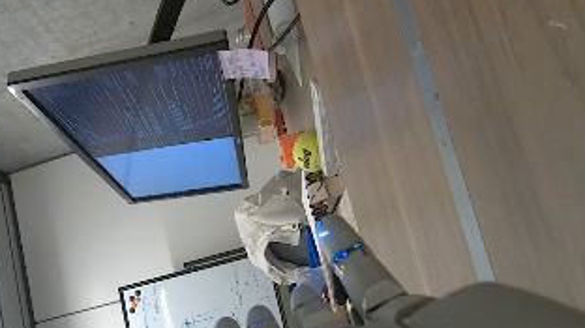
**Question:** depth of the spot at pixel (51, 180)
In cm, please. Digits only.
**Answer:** 230.2

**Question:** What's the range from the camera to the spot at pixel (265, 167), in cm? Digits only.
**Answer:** 233.8

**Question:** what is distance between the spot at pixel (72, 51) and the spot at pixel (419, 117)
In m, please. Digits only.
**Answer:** 1.622

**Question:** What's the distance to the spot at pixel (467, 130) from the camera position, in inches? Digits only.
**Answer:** 10.1

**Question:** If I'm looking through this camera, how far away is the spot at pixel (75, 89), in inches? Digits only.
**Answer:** 26.6

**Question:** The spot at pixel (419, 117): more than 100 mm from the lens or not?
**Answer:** yep

